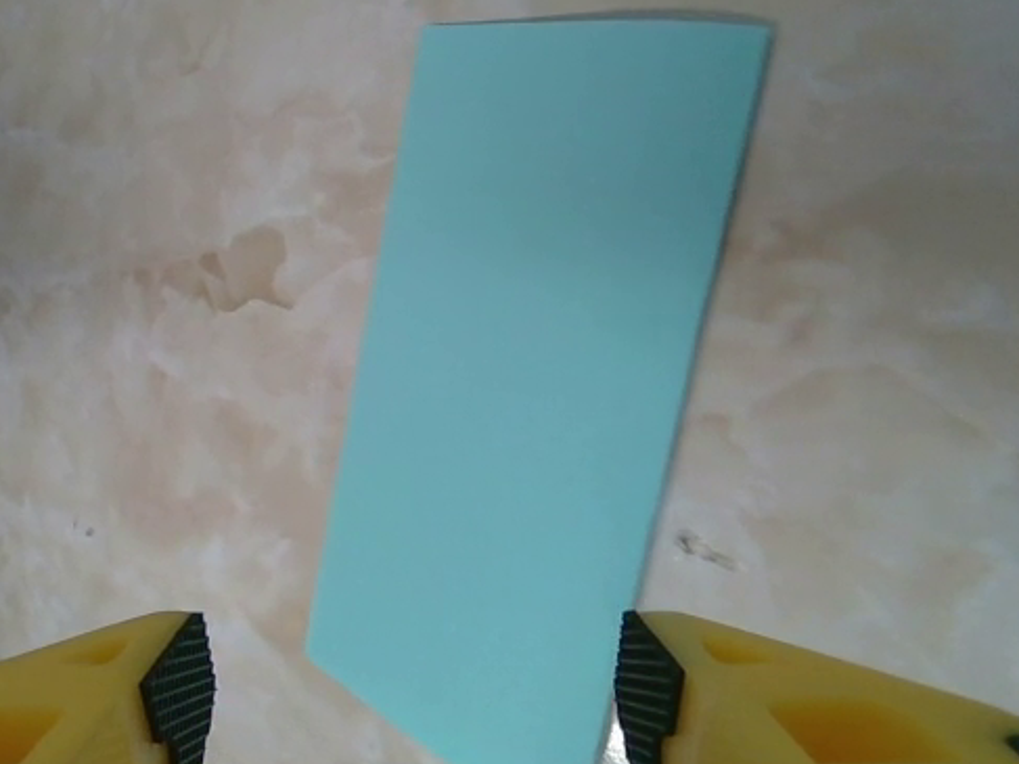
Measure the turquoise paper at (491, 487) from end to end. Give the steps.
Actual size: about 19.8 cm
Edges: (431, 748), (601, 19)
Size in the image = sqrt((601 - 431)^2 + (748 - 19)^2) = 749 px
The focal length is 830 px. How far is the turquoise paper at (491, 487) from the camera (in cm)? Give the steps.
Distance from the camera = focal length * actual size / size in the image = 830 * 19.8 / 749 = 21.9 cm
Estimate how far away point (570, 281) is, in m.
0.206
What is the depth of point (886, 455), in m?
0.166
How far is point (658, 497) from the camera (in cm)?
19.2
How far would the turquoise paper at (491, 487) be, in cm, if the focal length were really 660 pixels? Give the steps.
Distance from the camera = focal length * actual size / size in the image = 660 * 19.8 / 749 = 17.4 cm
